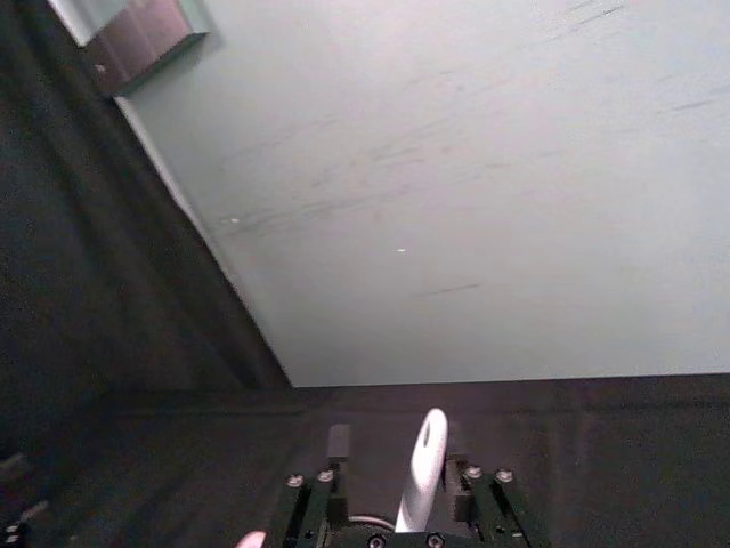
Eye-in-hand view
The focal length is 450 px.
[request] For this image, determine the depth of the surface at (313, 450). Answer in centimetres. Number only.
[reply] 46.2
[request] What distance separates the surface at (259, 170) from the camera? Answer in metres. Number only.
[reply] 0.817
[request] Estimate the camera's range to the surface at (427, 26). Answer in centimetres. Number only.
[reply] 58.8
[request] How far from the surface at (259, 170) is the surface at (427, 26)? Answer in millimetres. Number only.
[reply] 382
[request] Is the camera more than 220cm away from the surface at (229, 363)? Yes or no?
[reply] No
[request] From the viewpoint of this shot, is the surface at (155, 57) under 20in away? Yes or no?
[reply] No
